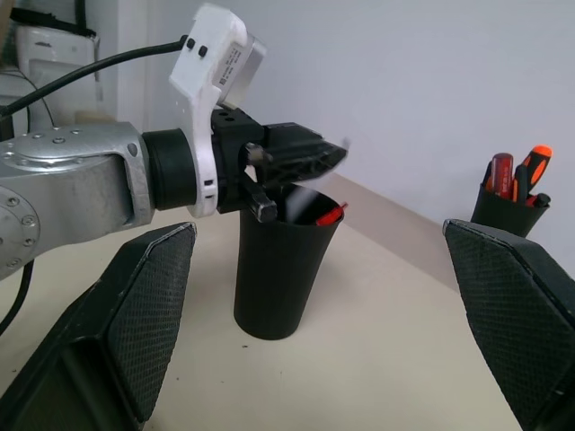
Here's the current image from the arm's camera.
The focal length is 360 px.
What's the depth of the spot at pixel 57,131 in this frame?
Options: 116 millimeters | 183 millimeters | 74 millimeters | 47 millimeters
183 millimeters
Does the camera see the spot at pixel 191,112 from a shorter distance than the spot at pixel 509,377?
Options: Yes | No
No
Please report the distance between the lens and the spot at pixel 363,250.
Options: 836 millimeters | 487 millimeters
487 millimeters
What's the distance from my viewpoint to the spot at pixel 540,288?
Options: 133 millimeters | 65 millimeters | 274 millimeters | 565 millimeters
65 millimeters
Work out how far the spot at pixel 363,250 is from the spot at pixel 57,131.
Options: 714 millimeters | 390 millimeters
390 millimeters
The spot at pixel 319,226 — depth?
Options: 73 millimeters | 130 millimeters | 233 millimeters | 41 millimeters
233 millimeters
